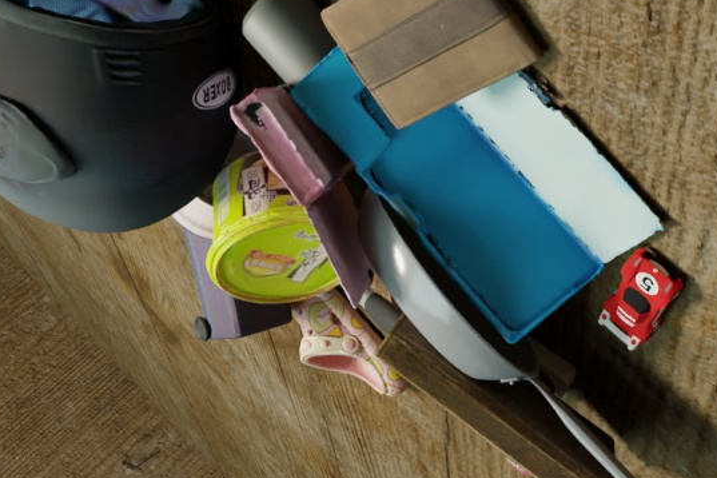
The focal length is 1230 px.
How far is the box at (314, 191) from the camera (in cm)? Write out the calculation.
Edges: (246, 95), (372, 288)
Physical span ≈ 18.4 cm
Span in pixels = √((372 - 246)² + (288 - 95)²) = 230 px
Distance from the camera = focal length × physical span / span in pixels = 1230 × 18.4 / 230 = 98.4 cm
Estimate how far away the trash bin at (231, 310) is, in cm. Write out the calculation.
Edges: (204, 237), (204, 341)
Physical span ≈ 11.7 cm
Span in pixels = 341 - 237 = 104 px
Distance from the camera = focal length × physical span / span in pixels = 1230 × 11.7 / 104 = 138.4 cm
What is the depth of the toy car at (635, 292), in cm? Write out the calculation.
Edges: (661, 261), (615, 337)
Physical span ≈ 6.1 cm
Span in pixels = √((661 - 615)² + (337 - 261)²) = 89 px
Distance from the camera = focal length × physical span / span in pixels = 1230 × 6.1 / 89 = 84.3 cm
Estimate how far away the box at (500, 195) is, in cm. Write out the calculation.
Edges: (336, 47), (564, 304)
Physical span ≈ 24.0 cm
Span in pixels = √((564 - 336)² + (304 - 47)²) = 344 px
Distance from the camera = focal length × physical span / span in pixels = 1230 × 24.0 / 344 = 85.8 cm
